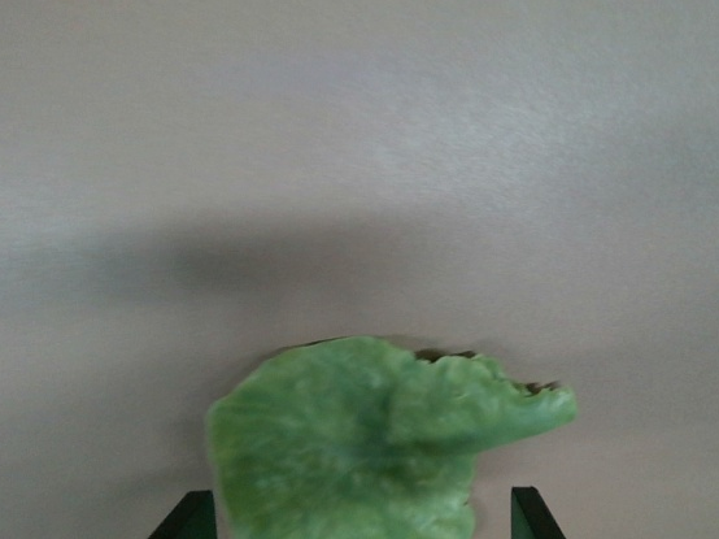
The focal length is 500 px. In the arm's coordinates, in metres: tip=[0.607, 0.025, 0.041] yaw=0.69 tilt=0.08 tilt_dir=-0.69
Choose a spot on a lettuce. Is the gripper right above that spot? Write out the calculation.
Lettuce: pixel (344, 447)
Going straight down, the gripper lands at: (368, 437)
Offset right in the image ~ -0.010 m
Offset up in the image ~ -0.005 m
Image right, in the arm's axes = (cos(yaw), sin(yaw)) = (cos(0.69), sin(0.69)) = (0.771, 0.637)
Image up, in the arm's axes = (-sin(yaw), cos(yaw)) = (-0.637, 0.771)
Move = offset right * image right + offset up * image up = -0.010 * (0.771, 0.637) + (-0.005) * (-0.637, 0.771) = (-0.005, -0.010) m
Goal = tip + move = (0.607, 0.025) + (-0.005, -0.010) = (0.602, 0.015) m
Length of the move = sqrt((-0.005)**2 + (-0.010)**2) = 0.011 m
Lined up (within 0.02 m)? 0.011 < 0.02, so yes
